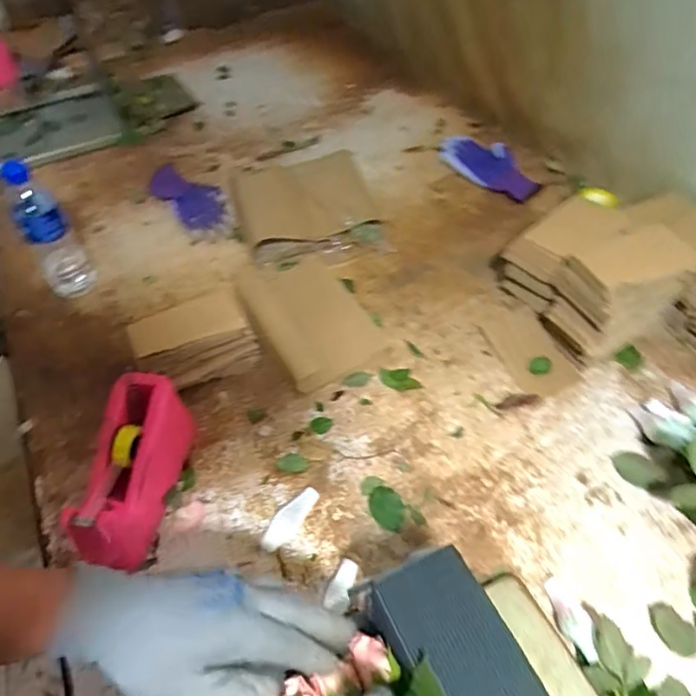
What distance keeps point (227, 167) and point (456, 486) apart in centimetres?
75.5

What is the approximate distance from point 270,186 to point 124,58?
429 mm

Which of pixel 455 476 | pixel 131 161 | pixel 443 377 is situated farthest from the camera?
pixel 131 161

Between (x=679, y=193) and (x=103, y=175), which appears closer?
(x=679, y=193)

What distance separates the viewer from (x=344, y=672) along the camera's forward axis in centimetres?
43.5

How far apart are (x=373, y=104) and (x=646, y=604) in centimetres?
103.8

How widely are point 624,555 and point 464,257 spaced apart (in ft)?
1.633

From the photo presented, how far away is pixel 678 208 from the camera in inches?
31.62

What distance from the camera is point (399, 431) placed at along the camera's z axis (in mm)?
707

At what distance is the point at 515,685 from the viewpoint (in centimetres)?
47.0

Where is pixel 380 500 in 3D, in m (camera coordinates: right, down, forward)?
(0.038, 0.180, 0.652)

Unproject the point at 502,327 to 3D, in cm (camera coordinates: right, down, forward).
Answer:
(22.3, -2.9, 79.6)

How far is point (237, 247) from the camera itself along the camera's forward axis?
2.993ft

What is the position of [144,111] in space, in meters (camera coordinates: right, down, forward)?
(-0.404, -0.469, 1.095)

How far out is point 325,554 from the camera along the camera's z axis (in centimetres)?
61.3

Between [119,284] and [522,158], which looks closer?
[119,284]

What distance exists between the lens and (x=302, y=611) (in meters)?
0.397

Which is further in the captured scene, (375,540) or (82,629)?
(375,540)

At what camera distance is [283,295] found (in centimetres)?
90.1

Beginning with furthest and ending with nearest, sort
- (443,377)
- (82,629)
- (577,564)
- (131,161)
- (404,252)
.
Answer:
(131,161), (404,252), (443,377), (577,564), (82,629)

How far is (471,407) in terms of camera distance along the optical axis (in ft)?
2.387

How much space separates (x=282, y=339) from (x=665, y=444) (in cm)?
57.3

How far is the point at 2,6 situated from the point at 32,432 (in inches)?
42.35
